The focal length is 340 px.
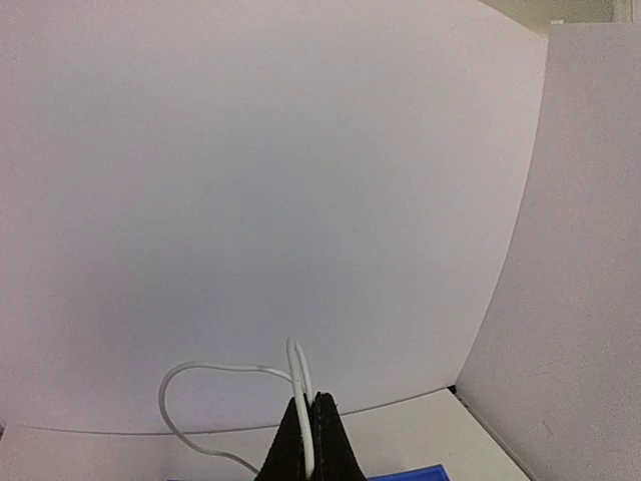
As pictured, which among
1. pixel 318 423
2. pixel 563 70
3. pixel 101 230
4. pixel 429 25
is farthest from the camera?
pixel 563 70

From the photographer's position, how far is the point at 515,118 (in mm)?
599

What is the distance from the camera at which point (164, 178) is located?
434 mm

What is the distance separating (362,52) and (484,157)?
0.325m

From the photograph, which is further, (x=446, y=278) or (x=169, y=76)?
(x=446, y=278)

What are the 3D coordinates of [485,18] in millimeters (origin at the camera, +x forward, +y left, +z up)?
(497, -330, 409)

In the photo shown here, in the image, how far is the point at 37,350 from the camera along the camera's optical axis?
43.9cm

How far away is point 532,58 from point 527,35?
0.052 m

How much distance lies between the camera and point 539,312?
627 mm

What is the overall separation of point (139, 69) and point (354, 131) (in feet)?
1.056

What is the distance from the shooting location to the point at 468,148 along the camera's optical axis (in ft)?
1.908

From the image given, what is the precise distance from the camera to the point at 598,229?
0.502 m

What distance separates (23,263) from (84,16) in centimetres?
36.7

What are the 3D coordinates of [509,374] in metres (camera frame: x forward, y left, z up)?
(0.681, -0.479, -0.336)

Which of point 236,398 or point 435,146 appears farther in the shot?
point 236,398

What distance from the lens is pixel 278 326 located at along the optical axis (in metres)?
0.578

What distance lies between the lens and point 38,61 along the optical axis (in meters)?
0.313
